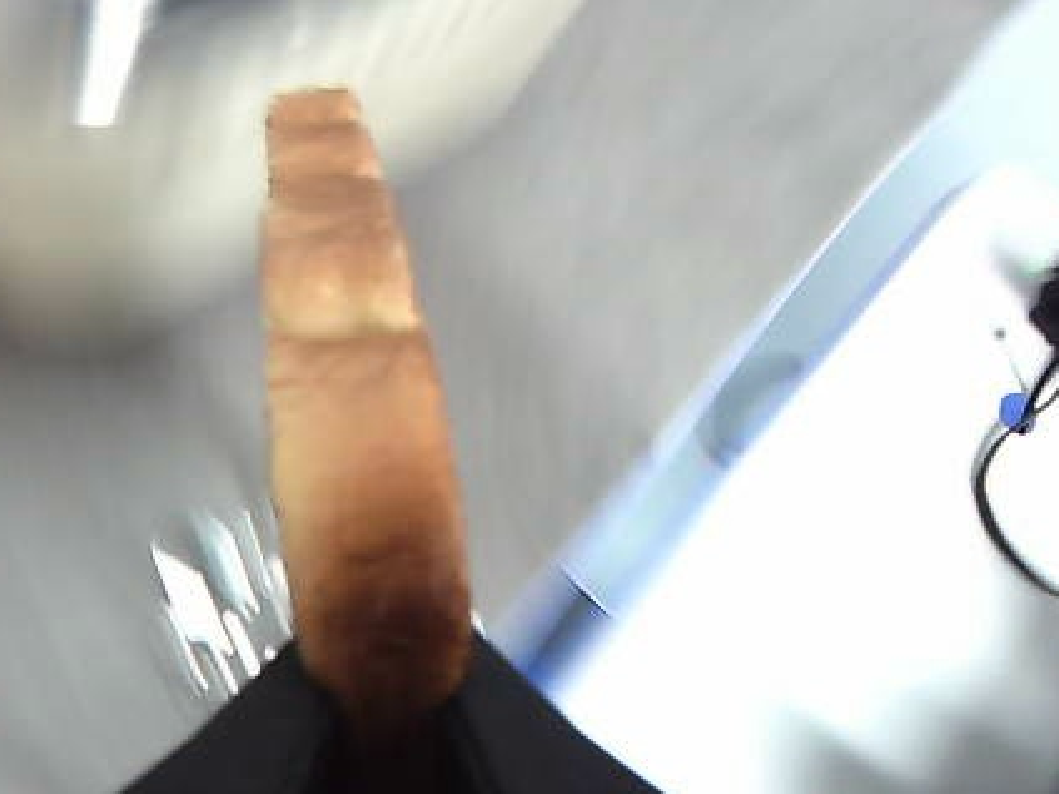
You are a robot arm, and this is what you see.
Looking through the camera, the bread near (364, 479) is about 0.10 meters away.
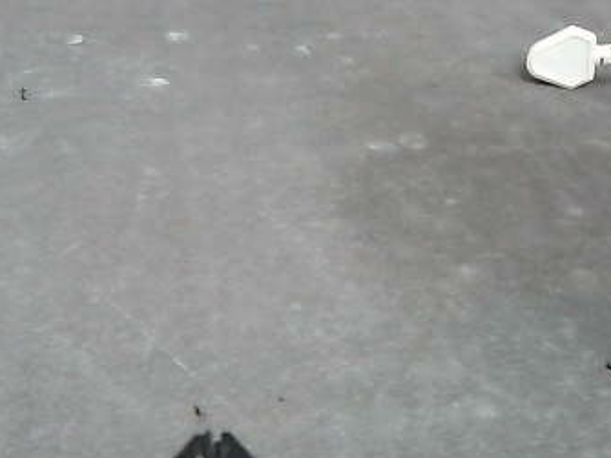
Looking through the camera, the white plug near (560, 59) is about 0.47 meters away.
